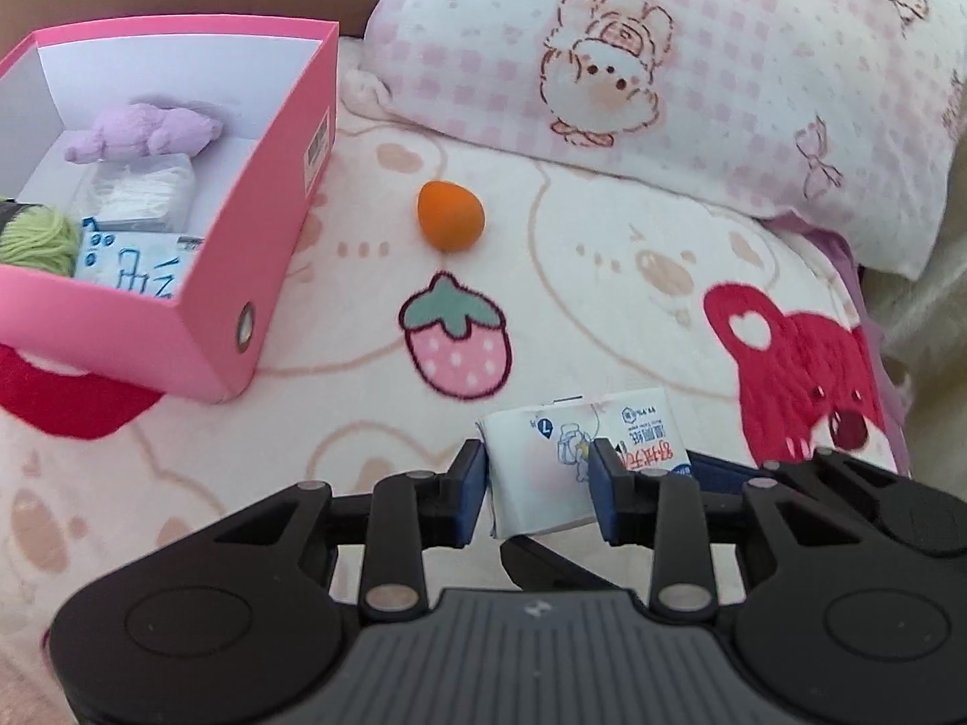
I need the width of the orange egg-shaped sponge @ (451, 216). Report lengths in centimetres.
approx. 4.3 centimetres
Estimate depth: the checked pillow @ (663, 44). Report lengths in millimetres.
approx. 339 millimetres
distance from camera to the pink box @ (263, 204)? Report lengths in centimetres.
approx. 20.5 centimetres
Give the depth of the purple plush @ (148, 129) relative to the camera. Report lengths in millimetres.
approx. 235 millimetres
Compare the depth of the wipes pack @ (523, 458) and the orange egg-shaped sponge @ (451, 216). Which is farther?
the orange egg-shaped sponge
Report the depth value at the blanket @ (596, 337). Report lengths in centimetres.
approx. 31.4 centimetres
